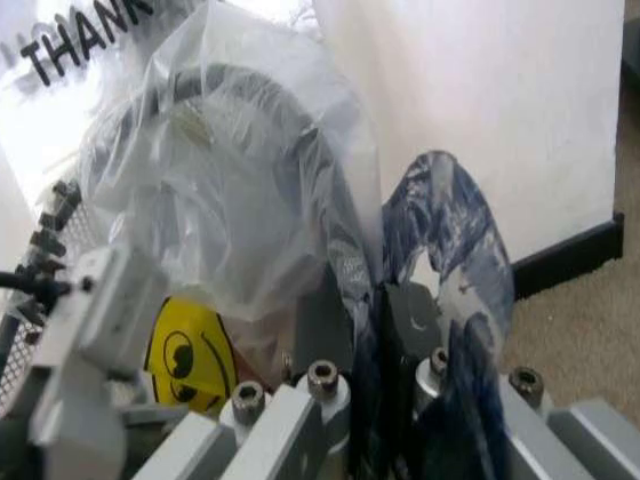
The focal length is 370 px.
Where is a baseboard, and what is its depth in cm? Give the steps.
Pixel: (584, 252)
Opposite edges: (563, 243), (579, 275)
Size in the image = sqrt((579 - 563)^2 + (275 - 243)^2) = 36 px
Actual size: about 5.0 cm
Depth = focal length * actual size / size in the image = 370 * 5.0 / 36 = 51.4 cm
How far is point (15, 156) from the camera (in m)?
0.377
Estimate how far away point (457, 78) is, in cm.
43.4
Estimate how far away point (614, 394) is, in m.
0.417
